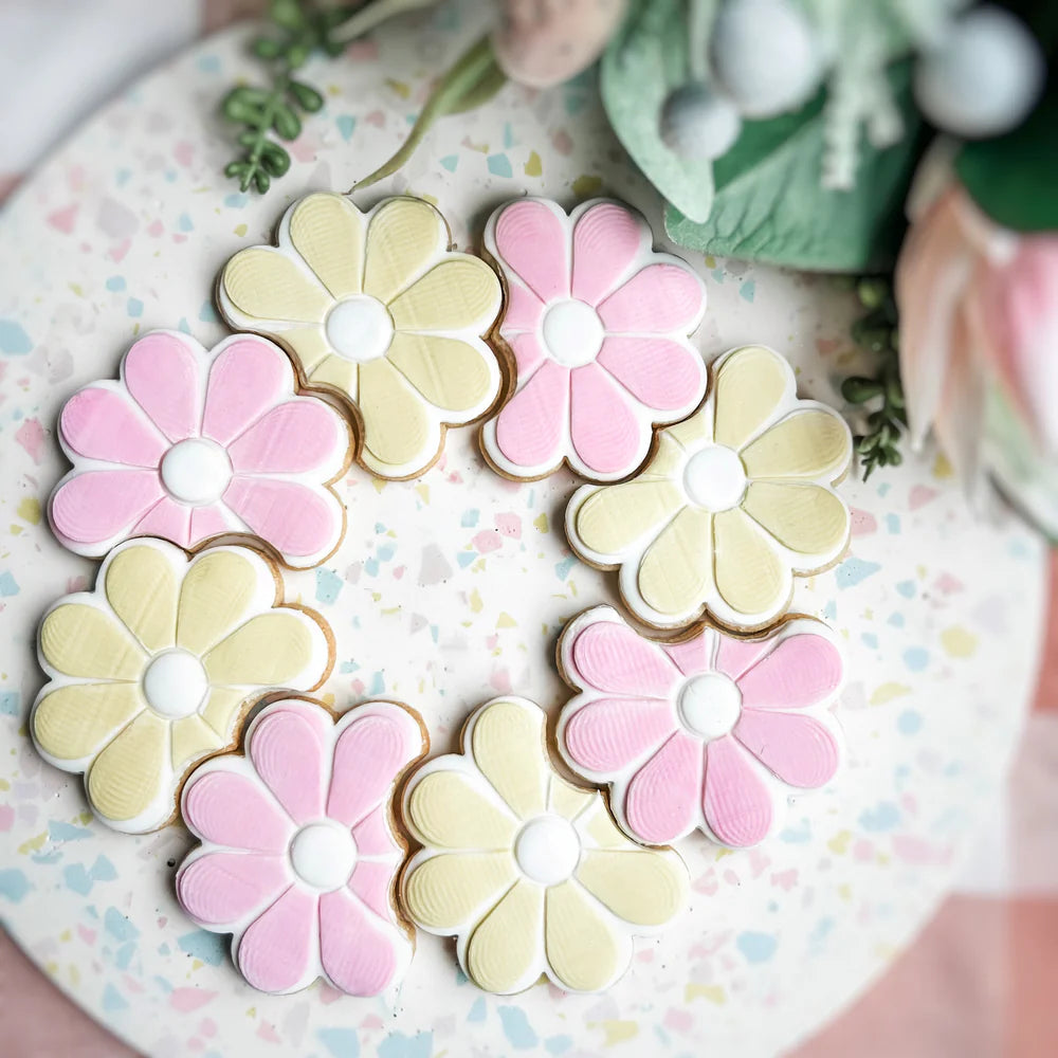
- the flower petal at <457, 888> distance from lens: 0.394 m
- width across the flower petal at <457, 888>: 0.018 m
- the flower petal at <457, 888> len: 0.028 m
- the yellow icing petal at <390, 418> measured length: 0.027 m
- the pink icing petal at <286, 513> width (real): 0.016 m
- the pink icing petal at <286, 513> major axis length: 0.029 m
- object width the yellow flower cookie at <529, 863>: 0.068 m
